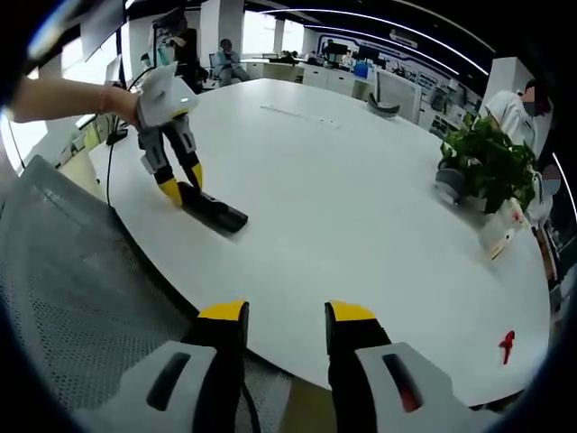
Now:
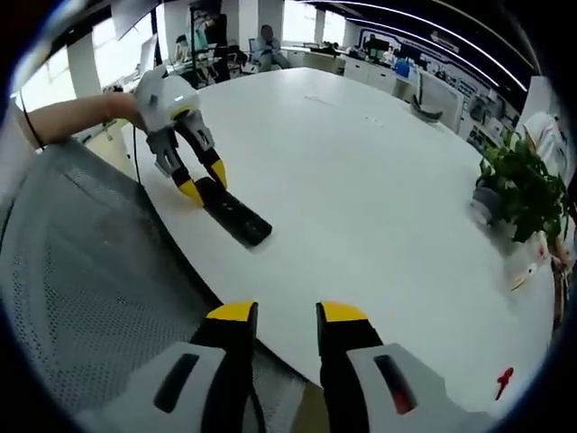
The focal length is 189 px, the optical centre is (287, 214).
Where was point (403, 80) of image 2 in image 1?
[361, 81]
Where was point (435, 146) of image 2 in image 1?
[395, 139]
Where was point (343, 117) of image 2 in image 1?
[300, 122]
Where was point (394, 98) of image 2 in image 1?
[352, 99]
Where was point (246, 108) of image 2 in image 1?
[208, 123]
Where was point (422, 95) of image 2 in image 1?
[380, 92]
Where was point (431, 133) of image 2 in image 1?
[390, 126]
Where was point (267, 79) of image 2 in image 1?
[229, 92]
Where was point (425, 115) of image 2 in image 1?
[383, 111]
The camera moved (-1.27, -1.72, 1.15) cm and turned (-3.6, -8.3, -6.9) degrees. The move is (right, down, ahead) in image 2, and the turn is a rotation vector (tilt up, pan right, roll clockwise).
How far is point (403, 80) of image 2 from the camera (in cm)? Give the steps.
In image 1: (361, 81)
Lens distortion: too large to triangulate
Depth by eye ≈ 173.3 cm
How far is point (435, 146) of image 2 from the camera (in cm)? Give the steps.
In image 1: (395, 139)
Lens distortion: too large to triangulate
Depth by eye ≈ 46.3 cm
